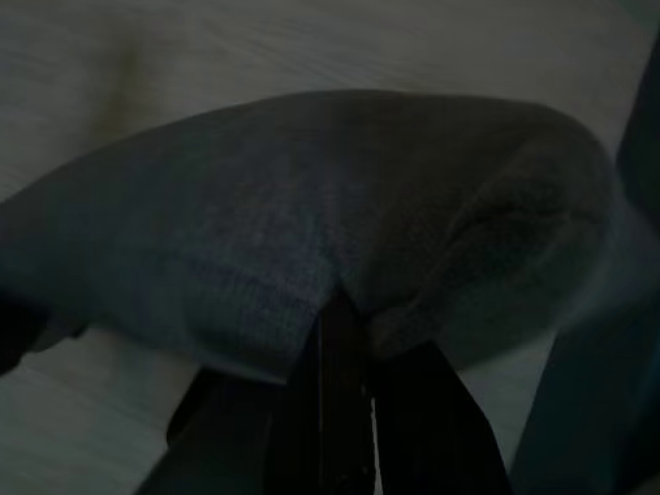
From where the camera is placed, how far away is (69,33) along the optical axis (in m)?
0.62

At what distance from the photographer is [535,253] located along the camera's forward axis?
0.259ft

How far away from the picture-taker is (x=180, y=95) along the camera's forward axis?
609 mm

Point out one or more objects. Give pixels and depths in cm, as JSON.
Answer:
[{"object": "grey pillow", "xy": [290, 218], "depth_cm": 11.0}]

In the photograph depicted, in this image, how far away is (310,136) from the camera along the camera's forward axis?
13.3 centimetres

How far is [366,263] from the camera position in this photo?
3.58 inches

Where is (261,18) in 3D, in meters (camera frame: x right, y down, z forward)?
(-0.080, -0.263, 0.600)

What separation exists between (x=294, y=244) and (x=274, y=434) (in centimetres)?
4.3

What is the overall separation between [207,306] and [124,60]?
0.60 meters

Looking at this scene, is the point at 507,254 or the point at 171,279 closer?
the point at 507,254

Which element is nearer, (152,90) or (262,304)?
(262,304)

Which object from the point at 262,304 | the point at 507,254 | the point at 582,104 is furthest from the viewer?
the point at 582,104

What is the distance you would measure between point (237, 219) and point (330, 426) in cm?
5.9

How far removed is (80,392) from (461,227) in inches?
25.10

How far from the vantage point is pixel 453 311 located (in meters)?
0.08

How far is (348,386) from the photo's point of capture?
0.08 m

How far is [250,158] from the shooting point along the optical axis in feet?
0.44

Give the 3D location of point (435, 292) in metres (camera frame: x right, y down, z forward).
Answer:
(0.016, 0.007, 0.083)
